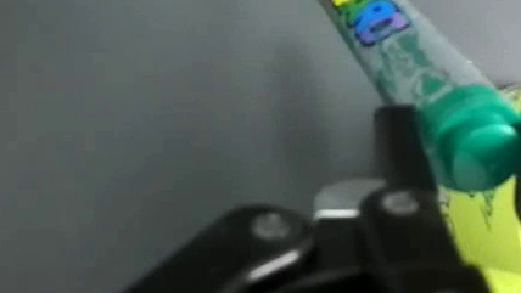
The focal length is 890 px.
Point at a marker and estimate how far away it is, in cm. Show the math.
Position in the image: (425, 77)
Edge pixels: (371, 80), (439, 32)
Span in pixels = sqrt((439 - 371)^2 + (80 - 32)^2) = 83 px
True span: about 1.8 cm
Distance = focal length * true span / span in pixels = 890 * 1.8 / 83 = 19.3 cm
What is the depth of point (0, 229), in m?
0.32
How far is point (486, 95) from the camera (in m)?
0.17
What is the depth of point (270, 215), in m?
0.12
